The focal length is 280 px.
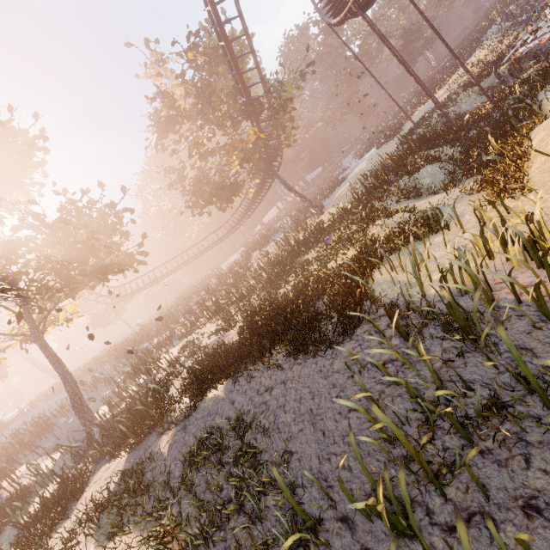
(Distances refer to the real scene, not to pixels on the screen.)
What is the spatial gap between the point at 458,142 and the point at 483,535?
17693 mm

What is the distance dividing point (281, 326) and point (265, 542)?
19.6 feet

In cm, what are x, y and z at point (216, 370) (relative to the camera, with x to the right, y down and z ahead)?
(-211, 348, 1000)

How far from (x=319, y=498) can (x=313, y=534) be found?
1.79 feet

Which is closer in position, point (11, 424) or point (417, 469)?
point (417, 469)

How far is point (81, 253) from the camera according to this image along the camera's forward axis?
446 inches

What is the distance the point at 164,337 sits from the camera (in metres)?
24.2

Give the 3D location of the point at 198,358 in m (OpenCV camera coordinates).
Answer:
(-3.54, 3.86, 12.66)

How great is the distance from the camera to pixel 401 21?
6444 cm

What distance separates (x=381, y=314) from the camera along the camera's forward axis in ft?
21.5

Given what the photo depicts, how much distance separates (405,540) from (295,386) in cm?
391

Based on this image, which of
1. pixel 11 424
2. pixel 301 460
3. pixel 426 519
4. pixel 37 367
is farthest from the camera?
pixel 37 367

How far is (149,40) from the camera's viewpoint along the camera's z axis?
78.6 feet

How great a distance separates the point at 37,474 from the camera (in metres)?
11.9

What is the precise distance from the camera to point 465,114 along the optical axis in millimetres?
18578

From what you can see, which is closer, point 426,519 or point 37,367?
point 426,519

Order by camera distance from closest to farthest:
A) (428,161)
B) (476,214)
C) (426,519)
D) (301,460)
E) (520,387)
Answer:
(426,519) < (520,387) < (301,460) < (476,214) < (428,161)

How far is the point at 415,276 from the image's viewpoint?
20.1 feet

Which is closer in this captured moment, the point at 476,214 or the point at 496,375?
the point at 496,375

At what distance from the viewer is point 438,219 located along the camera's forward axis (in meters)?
9.89

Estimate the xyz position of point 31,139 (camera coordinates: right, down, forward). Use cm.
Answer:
(-1293, -718, 1459)

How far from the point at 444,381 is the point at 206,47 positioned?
27381 millimetres

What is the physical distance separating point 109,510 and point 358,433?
278 inches
